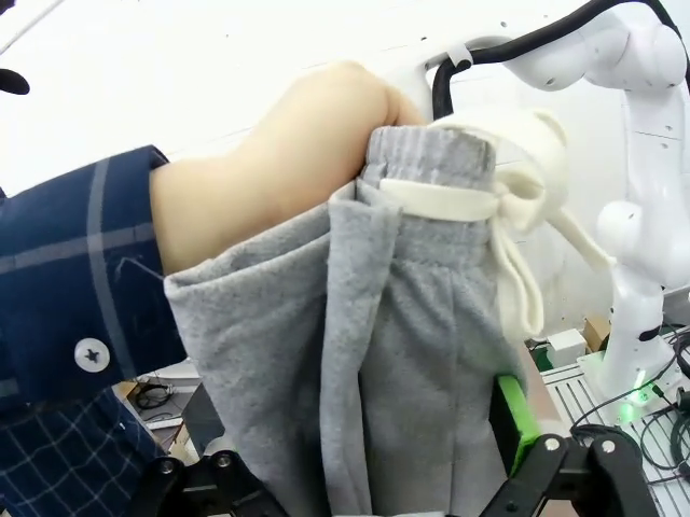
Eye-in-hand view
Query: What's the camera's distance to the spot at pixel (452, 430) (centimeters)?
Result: 11.6 centimeters
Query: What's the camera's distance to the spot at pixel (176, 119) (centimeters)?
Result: 156.8 centimeters
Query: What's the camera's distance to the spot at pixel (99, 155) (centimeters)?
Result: 163.7 centimeters
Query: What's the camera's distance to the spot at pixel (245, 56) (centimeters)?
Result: 145.7 centimeters
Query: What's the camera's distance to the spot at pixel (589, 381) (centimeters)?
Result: 68.9 centimeters
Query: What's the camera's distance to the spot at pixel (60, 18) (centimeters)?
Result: 132.4 centimeters
